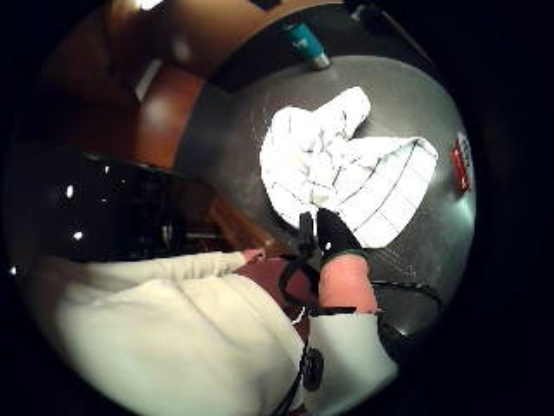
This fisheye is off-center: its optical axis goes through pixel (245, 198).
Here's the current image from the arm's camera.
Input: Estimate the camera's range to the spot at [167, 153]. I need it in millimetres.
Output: Somewhere near 752 millimetres.
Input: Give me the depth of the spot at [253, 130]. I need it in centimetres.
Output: That's 51.9 centimetres.
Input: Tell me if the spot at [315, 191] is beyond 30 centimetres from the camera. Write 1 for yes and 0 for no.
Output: 0
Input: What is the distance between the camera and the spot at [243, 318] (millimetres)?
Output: Somewhere near 209 millimetres.
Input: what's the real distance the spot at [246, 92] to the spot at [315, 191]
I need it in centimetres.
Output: They're about 68.6 centimetres apart.
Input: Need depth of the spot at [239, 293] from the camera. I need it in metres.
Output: It's roughly 0.263 metres from the lens.
